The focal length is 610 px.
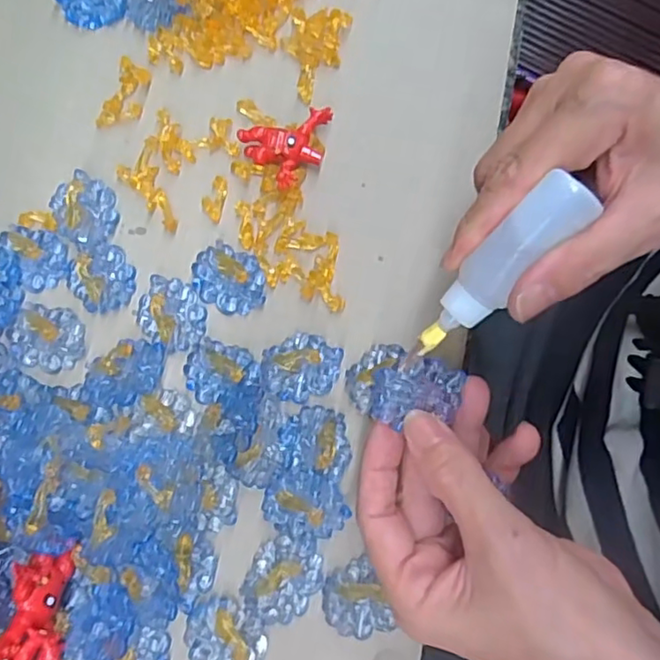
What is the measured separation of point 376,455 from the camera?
0.25 m

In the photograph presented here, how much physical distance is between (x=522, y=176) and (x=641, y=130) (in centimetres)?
4.0

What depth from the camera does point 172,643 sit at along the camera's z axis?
269 millimetres

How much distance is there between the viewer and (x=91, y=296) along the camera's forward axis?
0.28 meters

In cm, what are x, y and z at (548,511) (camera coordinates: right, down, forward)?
(13.3, 11.1, 39.1)

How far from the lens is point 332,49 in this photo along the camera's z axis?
12.50 inches

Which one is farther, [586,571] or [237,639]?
[237,639]

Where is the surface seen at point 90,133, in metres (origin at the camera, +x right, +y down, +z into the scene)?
(-0.126, -0.103, 0.306)

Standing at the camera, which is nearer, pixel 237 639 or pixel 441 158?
pixel 237 639

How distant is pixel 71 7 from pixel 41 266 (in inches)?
5.77

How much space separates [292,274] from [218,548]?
0.13m

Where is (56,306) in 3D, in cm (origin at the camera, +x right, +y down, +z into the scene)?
(-13.4, -1.2, 28.9)

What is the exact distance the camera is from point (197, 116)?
1.028 feet

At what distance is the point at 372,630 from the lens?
0.901ft

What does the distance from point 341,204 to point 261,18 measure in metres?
0.11

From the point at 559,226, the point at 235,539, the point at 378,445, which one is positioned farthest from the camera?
the point at 235,539

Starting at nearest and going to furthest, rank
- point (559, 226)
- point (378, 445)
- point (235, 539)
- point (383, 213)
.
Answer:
point (559, 226), point (378, 445), point (235, 539), point (383, 213)

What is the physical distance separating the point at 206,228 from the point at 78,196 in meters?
0.06

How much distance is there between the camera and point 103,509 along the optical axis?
0.856ft

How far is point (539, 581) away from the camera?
213mm

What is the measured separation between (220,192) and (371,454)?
5.92 inches

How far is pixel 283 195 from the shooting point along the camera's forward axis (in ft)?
0.99

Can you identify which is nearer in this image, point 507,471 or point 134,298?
point 507,471
